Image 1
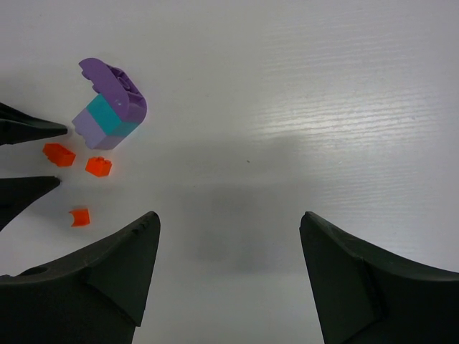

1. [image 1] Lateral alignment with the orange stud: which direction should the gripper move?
Left.
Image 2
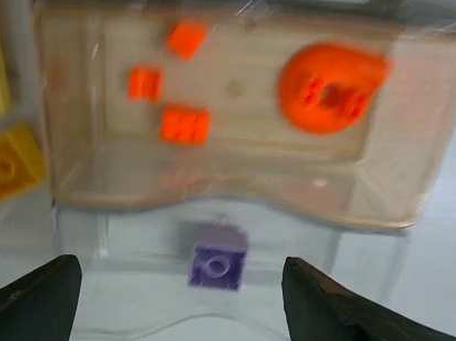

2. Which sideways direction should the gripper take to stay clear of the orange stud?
Left.
